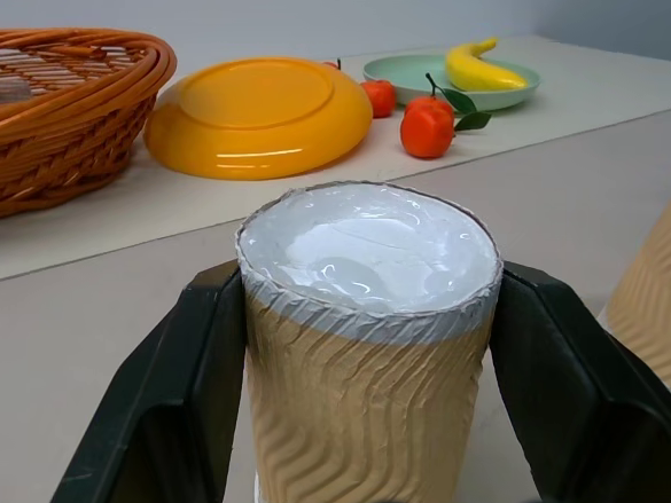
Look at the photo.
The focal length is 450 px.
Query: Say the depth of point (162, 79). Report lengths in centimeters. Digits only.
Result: 29.6
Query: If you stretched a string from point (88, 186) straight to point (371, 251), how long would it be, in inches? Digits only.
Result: 10.4
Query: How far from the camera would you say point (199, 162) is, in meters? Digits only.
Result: 0.318
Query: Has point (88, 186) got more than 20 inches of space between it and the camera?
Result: no
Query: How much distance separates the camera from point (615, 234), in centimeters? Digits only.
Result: 25.7
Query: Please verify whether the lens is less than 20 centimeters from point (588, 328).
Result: yes
